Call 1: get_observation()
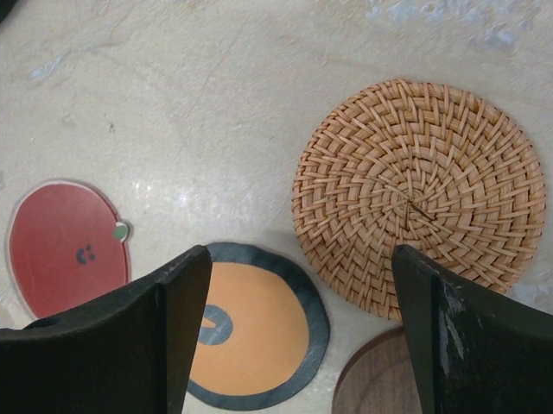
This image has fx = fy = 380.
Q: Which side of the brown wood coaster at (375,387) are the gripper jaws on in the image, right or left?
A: Left.
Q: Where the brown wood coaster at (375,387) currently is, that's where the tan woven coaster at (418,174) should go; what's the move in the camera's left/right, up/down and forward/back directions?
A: 1.6 cm left, then 9.1 cm down, then 0.9 cm forward.
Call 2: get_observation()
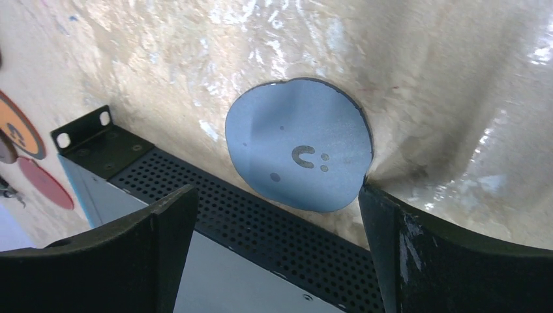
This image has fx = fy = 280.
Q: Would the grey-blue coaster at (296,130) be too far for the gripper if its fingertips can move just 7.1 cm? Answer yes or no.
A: No.
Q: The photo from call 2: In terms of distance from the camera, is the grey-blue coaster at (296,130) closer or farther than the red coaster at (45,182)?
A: Closer.
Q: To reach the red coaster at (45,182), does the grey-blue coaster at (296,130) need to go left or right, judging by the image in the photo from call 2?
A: Left.
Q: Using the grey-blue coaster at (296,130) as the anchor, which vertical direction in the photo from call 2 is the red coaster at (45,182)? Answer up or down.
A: Down.
